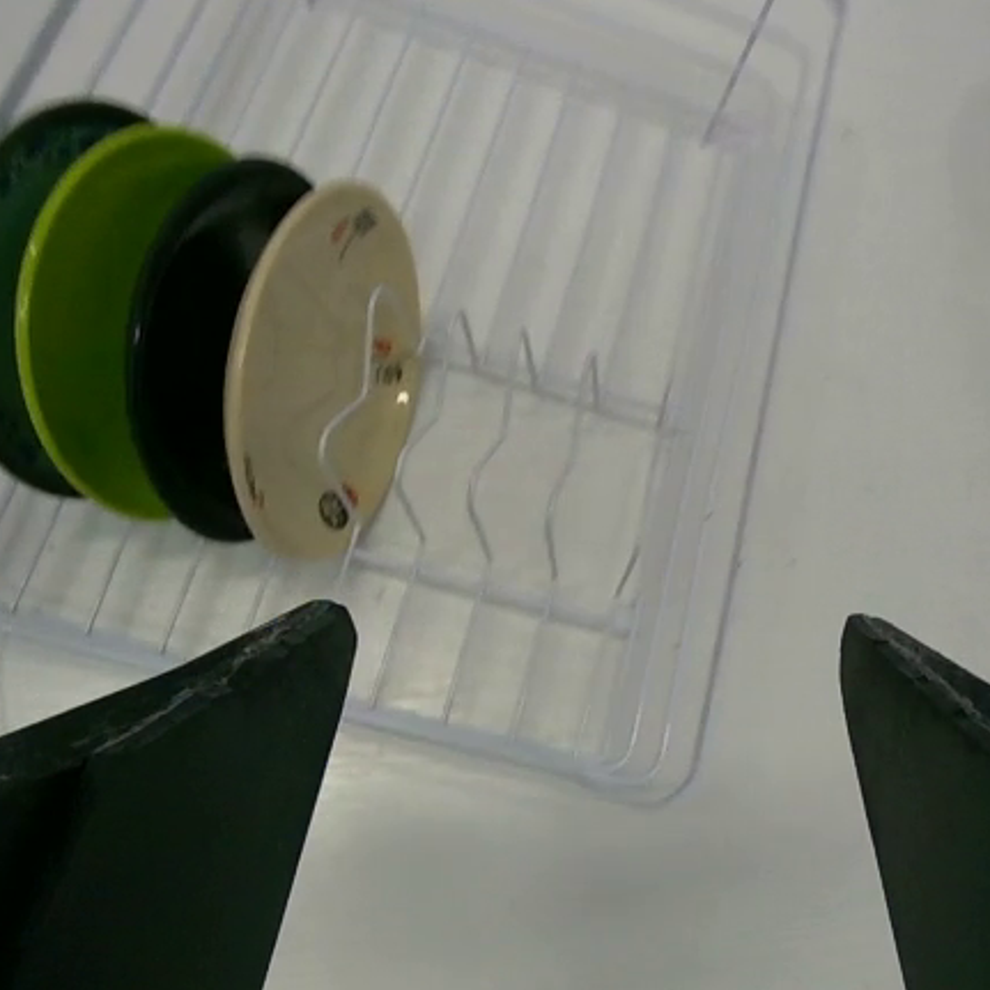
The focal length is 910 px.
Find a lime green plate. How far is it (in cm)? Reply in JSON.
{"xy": [99, 223], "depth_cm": 30.1}
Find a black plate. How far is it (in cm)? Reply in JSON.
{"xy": [217, 233], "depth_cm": 31.6}
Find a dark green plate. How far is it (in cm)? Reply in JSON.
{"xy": [17, 178], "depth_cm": 29.6}
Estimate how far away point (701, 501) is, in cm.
46.3
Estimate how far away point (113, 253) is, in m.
0.306
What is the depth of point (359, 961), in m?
0.371
